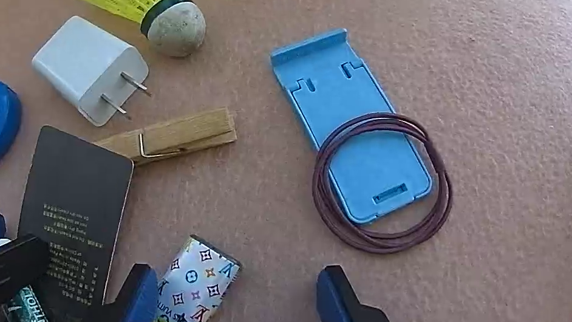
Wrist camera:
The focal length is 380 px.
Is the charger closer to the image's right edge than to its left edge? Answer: No.
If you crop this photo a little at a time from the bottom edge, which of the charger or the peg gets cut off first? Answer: The peg.
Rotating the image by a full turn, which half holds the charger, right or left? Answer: Left.
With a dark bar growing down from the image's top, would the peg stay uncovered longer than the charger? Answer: Yes.
